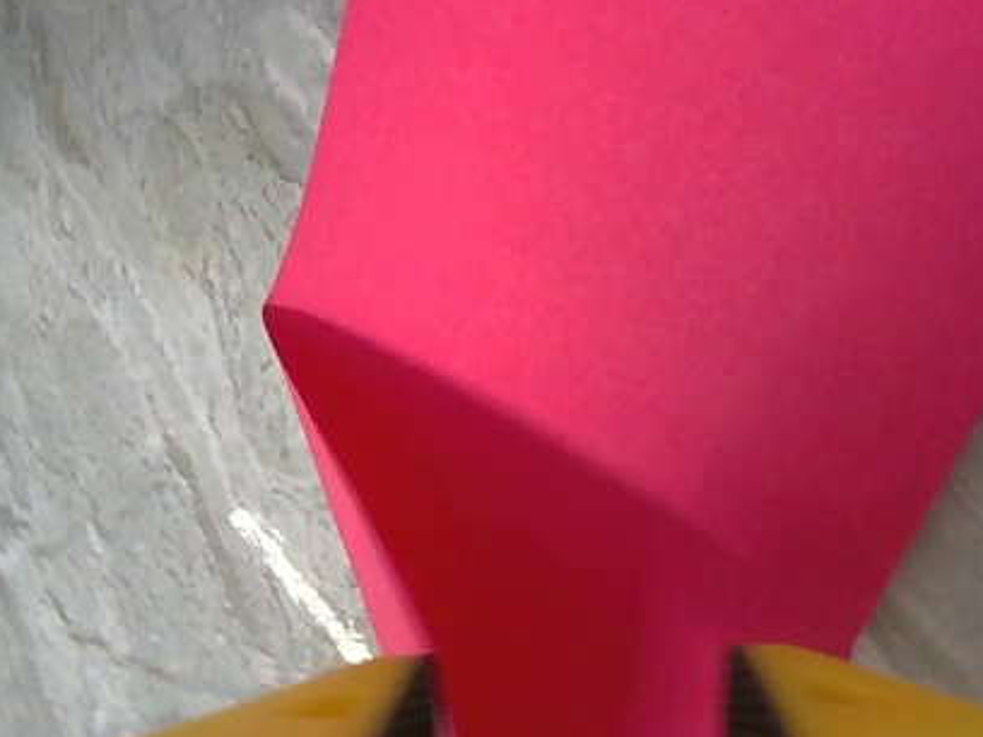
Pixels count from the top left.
remaining TCP advance to the paper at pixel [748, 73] (cm):
4
Hand cam up/down from the gripper axis for the paper:
up
lateral gap from the jaws to the paper (cm; use signs: + is left):
-2
